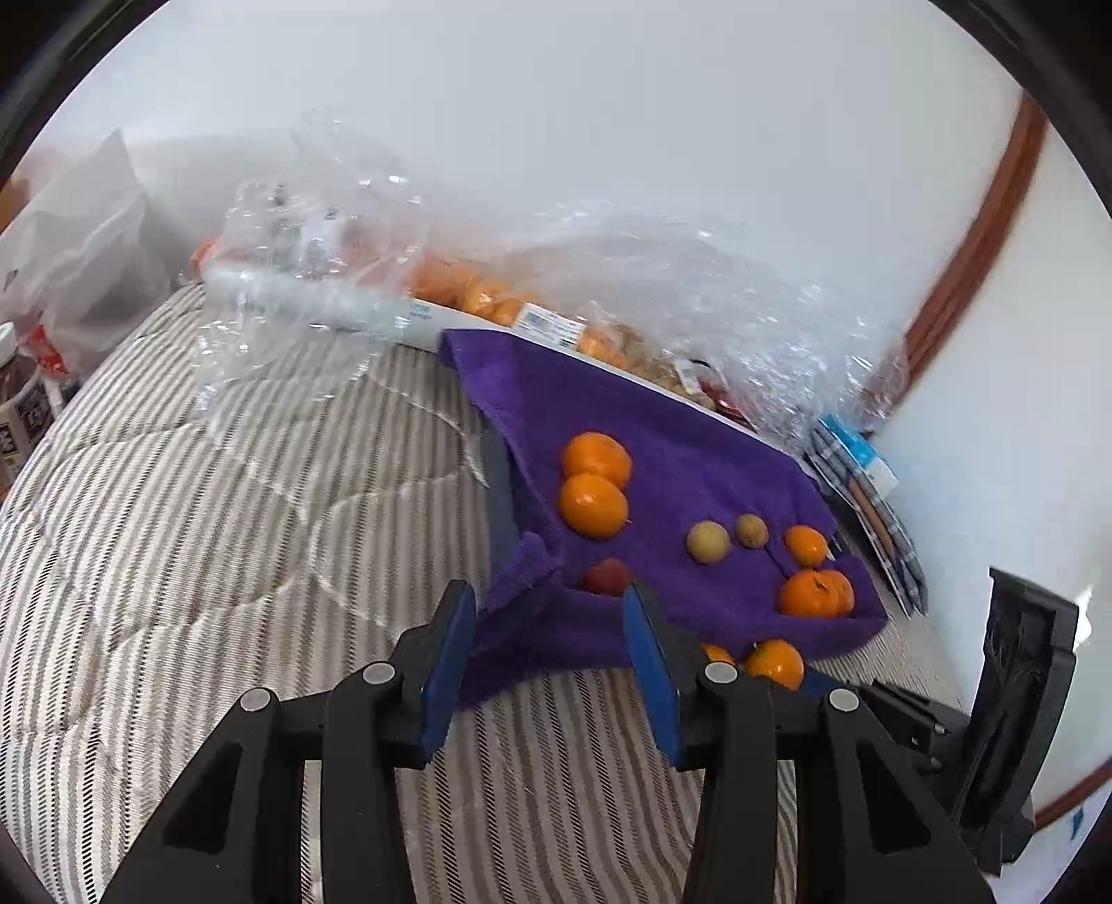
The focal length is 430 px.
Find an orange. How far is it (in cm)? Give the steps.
Location: (592, 506)
Edges: (561, 489), (624, 524)
Apparent span = √((624 - 561)² + (524 - 489)²) = 72 px
True span ≈ 3.8 cm
Depth = focal length × true span / apparent span = 430 × 3.8 / 72 = 22.7 cm
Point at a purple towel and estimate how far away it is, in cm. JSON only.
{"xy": [696, 469], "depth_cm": 33.8}
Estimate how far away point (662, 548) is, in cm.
24.8
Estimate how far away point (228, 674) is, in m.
0.103
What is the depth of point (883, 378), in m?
0.355
